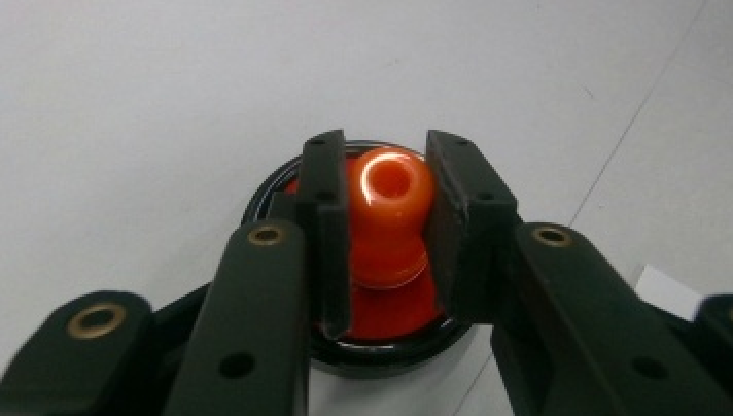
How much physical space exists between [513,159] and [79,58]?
16.3 cm

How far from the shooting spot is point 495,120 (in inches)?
6.45

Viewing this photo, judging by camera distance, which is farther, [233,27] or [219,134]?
[233,27]

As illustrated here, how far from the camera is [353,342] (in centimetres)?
10.3

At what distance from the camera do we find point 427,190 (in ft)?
0.31

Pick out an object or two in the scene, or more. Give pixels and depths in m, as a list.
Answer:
- orange knob (390, 200): 0.094 m

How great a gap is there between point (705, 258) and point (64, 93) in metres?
0.22

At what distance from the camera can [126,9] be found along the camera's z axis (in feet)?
0.60

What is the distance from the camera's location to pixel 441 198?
0.299ft

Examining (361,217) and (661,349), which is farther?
(361,217)

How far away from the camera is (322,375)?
11.0 centimetres

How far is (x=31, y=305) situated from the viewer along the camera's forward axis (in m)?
0.11

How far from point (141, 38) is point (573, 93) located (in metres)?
0.17

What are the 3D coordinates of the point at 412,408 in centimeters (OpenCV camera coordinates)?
(1.1, 4.9, 10.7)

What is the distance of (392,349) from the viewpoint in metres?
0.10

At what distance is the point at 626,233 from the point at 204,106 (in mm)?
146

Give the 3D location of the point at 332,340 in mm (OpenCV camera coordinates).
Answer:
(-8, 31, 102)

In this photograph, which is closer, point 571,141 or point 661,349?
point 661,349
